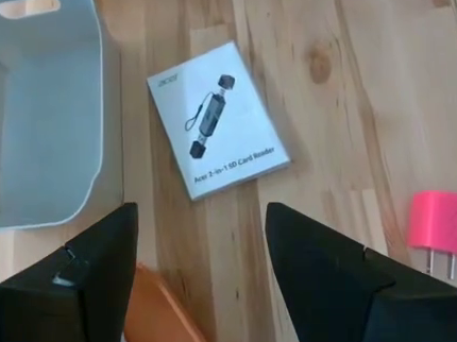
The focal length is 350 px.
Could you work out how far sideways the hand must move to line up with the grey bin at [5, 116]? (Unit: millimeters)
188mm left
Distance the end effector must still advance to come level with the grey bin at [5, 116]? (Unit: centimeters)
24.9cm
